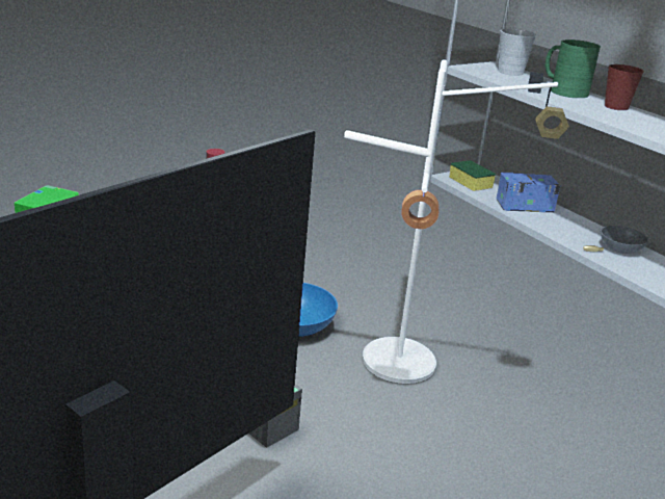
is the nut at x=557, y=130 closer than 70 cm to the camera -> no
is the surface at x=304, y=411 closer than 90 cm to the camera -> no
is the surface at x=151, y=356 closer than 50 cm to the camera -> no
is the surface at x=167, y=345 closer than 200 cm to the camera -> yes
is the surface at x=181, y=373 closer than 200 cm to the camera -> yes
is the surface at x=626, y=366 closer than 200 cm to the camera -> yes
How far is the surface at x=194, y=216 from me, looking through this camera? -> 78.1 cm
